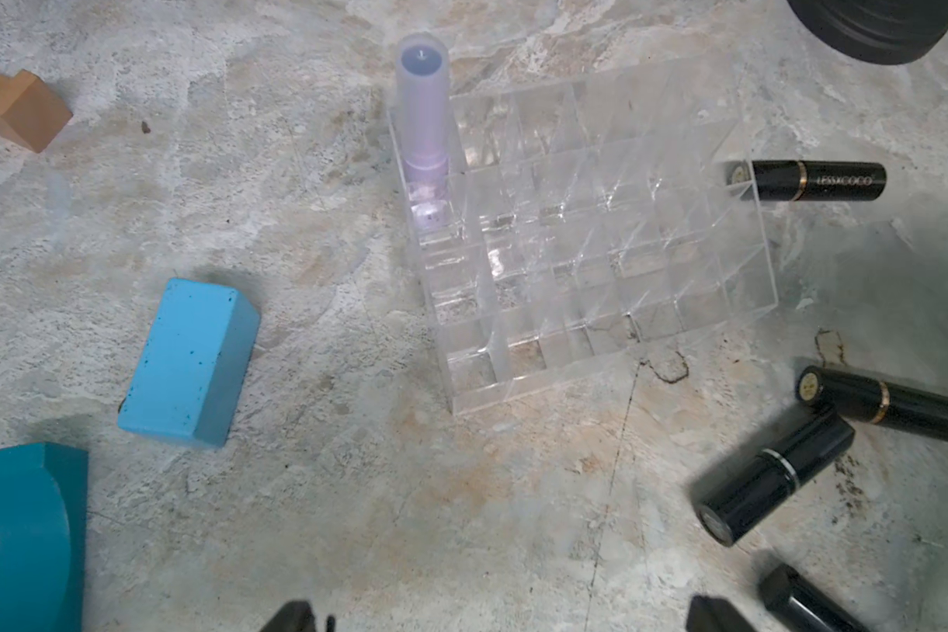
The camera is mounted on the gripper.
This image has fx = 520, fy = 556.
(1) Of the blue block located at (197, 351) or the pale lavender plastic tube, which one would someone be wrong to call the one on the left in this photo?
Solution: the pale lavender plastic tube
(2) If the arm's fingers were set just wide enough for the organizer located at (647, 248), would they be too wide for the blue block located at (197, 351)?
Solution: yes
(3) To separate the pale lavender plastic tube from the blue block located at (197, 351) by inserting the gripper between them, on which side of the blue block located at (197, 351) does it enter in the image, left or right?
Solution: right
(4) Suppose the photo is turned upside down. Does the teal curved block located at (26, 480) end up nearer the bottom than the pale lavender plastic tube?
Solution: no
